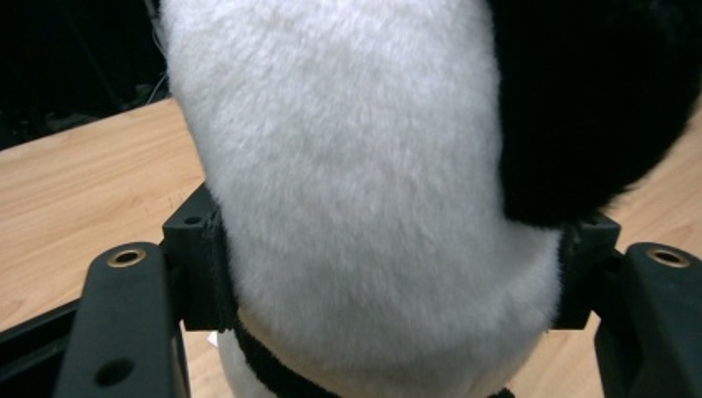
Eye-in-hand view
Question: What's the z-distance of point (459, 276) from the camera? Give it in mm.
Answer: 66 mm

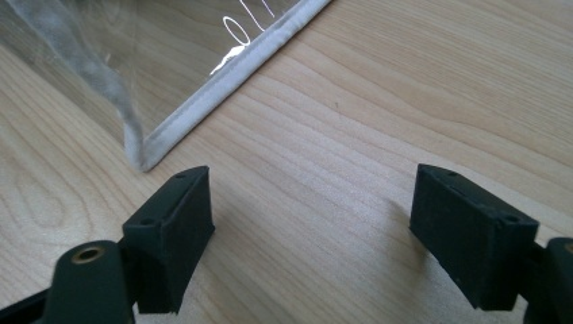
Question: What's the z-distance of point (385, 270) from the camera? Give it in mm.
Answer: 100 mm

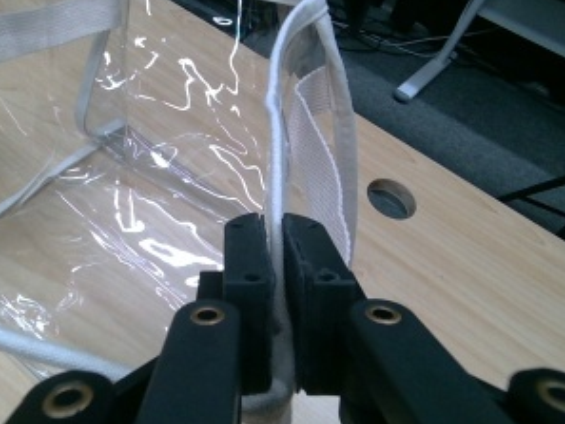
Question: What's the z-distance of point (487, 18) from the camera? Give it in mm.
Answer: 1677 mm

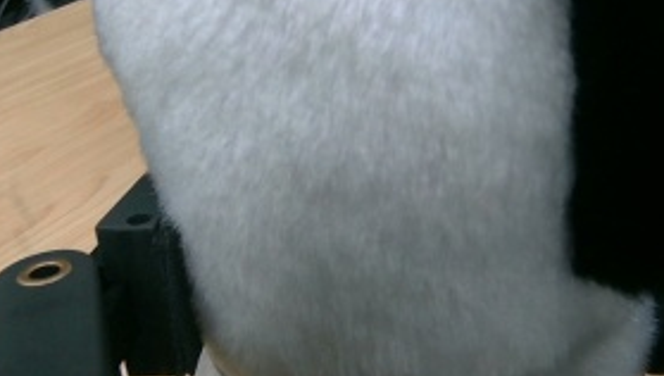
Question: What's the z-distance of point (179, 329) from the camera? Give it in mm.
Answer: 79 mm

